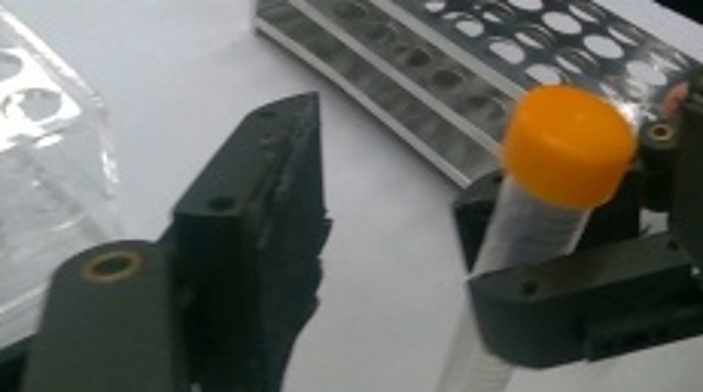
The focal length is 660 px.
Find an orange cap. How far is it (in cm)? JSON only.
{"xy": [567, 141], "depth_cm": 10.7}
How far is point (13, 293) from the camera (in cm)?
22.6
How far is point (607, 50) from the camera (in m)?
0.30
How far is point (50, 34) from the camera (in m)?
0.34
